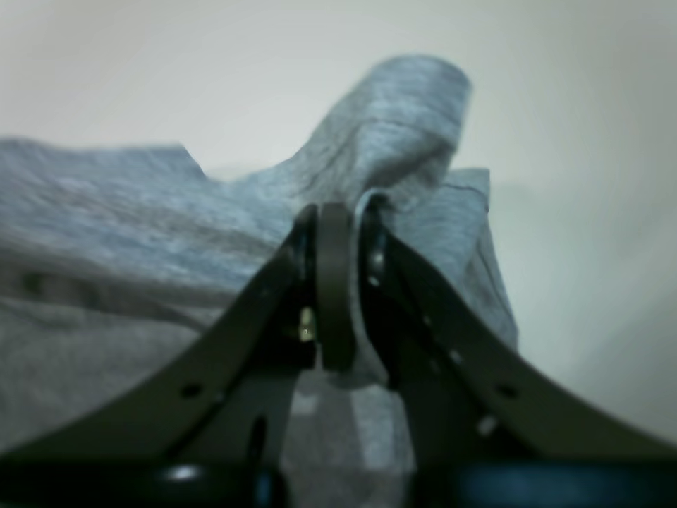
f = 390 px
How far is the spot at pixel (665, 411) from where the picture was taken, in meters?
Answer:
Roughly 0.23 m.
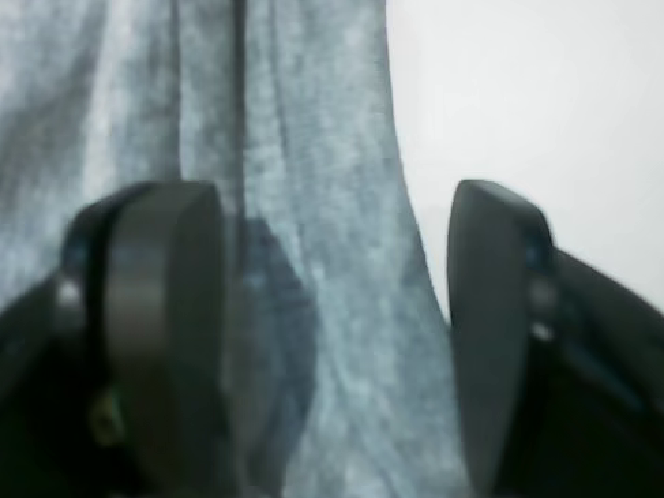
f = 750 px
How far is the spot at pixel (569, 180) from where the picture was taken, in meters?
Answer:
Roughly 0.11 m.
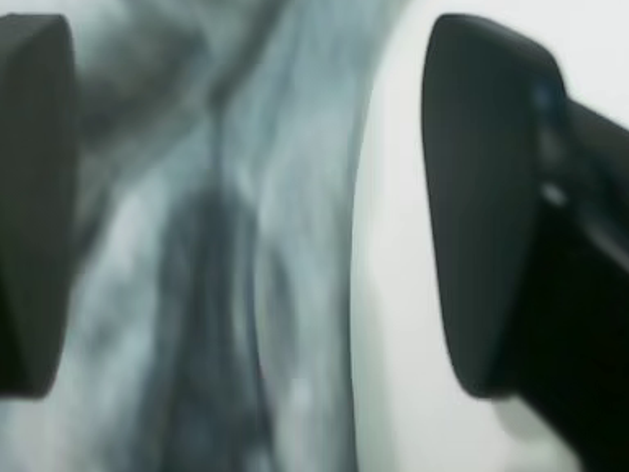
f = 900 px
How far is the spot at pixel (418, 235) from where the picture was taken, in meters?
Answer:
Roughly 0.15 m.
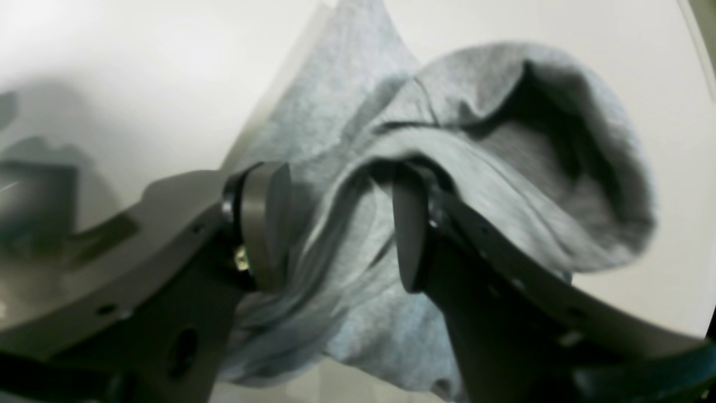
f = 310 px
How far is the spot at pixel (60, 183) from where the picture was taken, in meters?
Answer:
Roughly 0.11 m.
